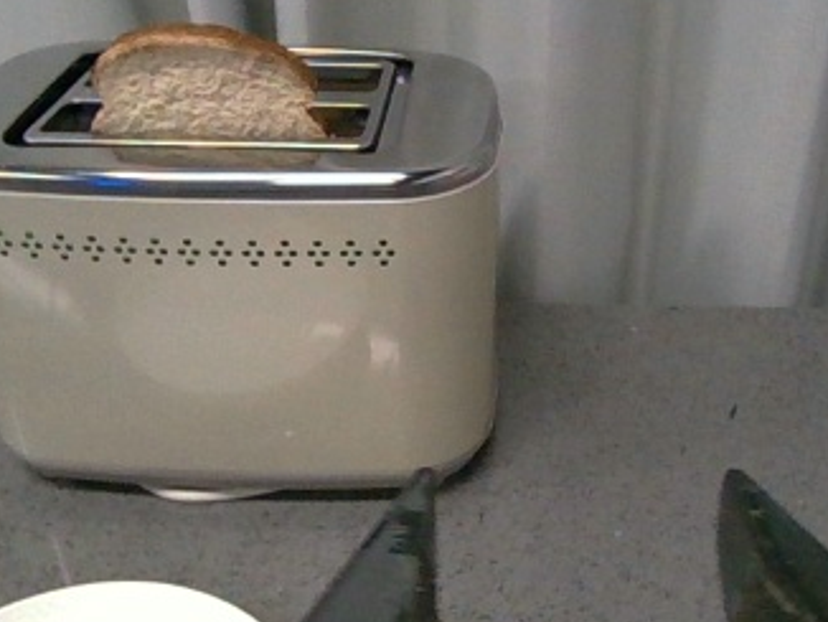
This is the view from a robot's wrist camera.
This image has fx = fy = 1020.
If this photo were rotated 360 degrees, which side would the toaster be on, left or right? -> Left.
Would someone who claims the toaster lies left of the image centre be mistaken? -> No.
